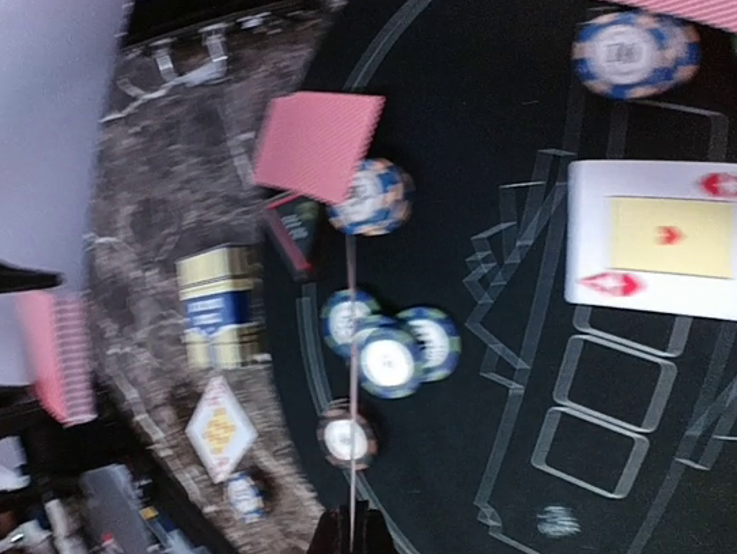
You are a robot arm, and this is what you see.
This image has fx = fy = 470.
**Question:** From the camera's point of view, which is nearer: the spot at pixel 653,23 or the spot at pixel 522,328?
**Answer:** The spot at pixel 653,23

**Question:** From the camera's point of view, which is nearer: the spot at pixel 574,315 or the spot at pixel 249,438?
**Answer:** The spot at pixel 574,315

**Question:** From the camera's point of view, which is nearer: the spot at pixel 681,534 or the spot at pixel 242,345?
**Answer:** The spot at pixel 681,534

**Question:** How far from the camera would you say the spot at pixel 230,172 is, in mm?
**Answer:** 346 mm

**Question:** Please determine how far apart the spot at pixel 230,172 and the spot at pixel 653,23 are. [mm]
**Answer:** 300 mm

